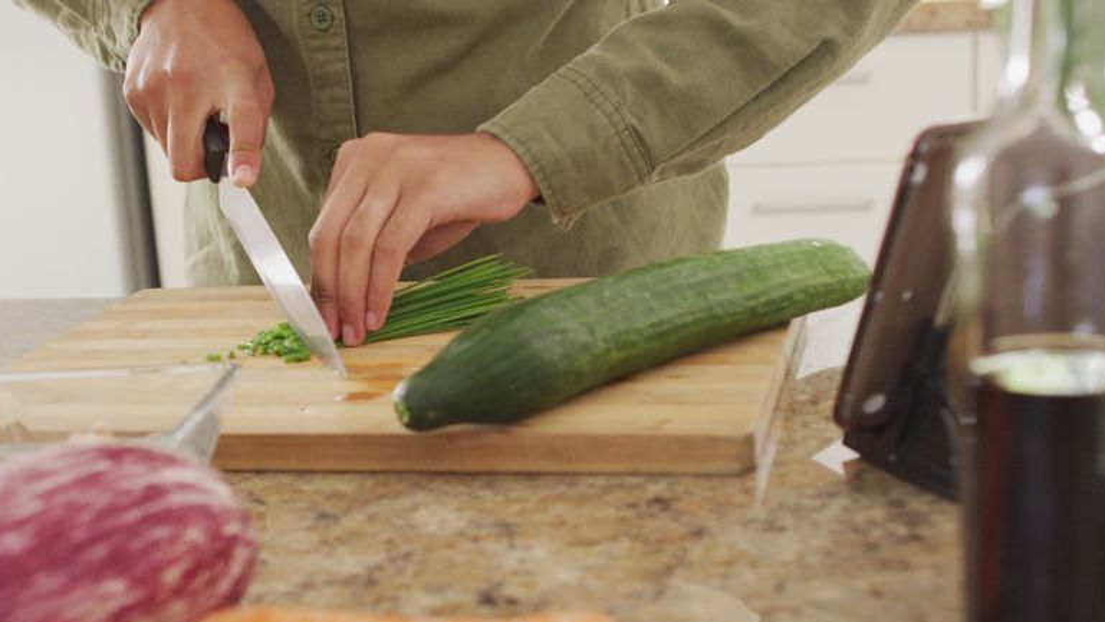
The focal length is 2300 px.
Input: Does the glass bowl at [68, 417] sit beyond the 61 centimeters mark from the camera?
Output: yes
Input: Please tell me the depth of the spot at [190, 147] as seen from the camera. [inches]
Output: The spot at [190, 147] sits about 46.5 inches away.
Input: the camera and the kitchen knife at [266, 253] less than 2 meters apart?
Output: yes
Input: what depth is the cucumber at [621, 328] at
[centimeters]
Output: 98.8 centimeters, roughly.
